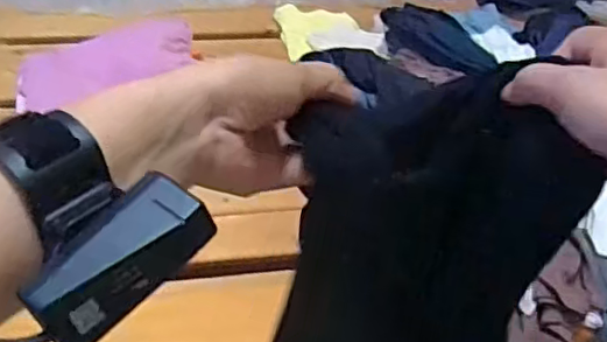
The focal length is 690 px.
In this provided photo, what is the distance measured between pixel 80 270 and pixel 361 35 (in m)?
1.02

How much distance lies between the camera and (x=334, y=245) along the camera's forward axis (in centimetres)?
74.2

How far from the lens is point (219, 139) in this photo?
1.011 feet

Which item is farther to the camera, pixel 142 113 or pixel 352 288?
pixel 352 288

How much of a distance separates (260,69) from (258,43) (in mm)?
872

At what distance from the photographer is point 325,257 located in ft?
2.45

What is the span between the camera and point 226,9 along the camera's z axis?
1251 mm

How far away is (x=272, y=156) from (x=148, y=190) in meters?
0.10

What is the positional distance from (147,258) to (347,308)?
52.3 cm

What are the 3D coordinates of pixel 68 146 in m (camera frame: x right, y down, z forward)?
(-0.091, -0.009, 0.260)

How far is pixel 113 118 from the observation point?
282mm

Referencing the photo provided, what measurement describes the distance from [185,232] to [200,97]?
0.224 feet

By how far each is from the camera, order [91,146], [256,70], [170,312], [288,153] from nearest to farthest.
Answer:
[91,146]
[256,70]
[288,153]
[170,312]

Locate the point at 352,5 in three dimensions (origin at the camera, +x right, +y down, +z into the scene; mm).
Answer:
(91, -313, 1311)

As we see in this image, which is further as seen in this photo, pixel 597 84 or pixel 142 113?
pixel 597 84

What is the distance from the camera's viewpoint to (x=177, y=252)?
0.26 meters

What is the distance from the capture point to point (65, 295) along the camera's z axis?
230mm

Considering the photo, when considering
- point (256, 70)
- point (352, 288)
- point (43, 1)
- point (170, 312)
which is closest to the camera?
point (256, 70)

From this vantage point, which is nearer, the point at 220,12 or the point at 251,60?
the point at 251,60

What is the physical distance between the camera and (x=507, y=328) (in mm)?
693

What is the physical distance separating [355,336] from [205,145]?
1.602 feet

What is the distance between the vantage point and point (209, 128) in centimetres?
30.3

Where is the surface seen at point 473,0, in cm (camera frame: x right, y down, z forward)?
(32.9, -33.1, 136.7)
